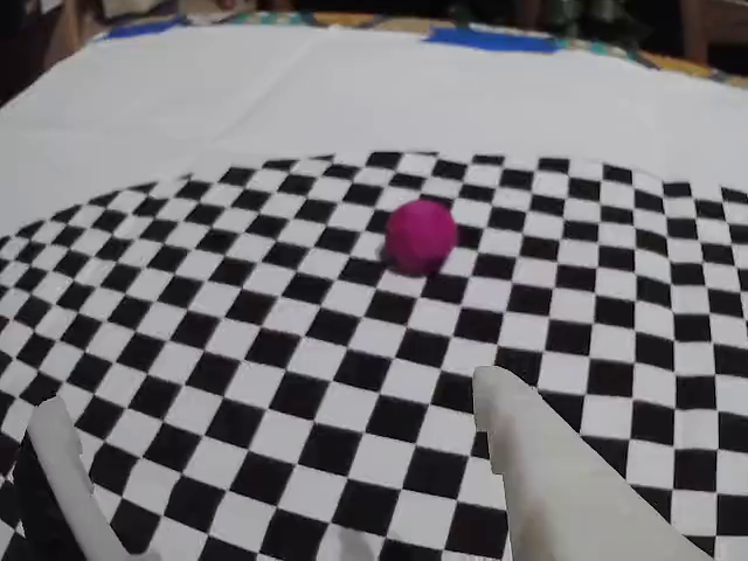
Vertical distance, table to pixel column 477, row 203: 0 millimetres
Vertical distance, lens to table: 204 millimetres
